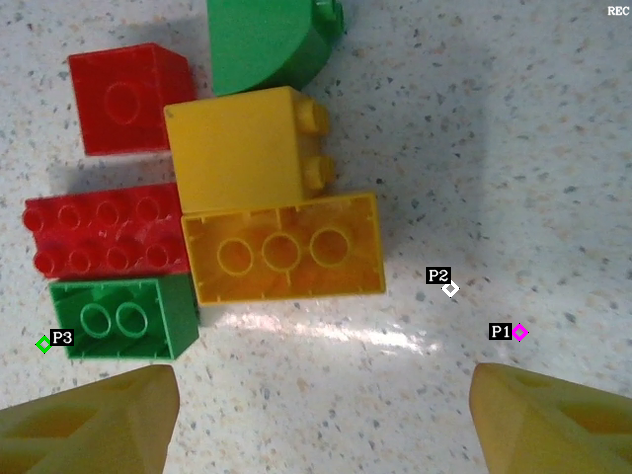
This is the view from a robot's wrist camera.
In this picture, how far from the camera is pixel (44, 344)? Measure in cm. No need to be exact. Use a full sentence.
Seen from the camera, pixel (44, 344) lies at a depth of 18 cm.
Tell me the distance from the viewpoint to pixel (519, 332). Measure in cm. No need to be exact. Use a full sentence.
In this image, the depth of pixel (519, 332) is roughly 14 cm.
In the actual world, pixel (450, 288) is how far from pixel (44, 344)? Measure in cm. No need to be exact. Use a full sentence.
The Euclidean distance from pixel (450, 288) to pixel (44, 344) measures 19 cm.
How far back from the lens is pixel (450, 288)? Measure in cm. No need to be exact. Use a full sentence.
From where the picture was taken, pixel (450, 288) is about 14 cm away.
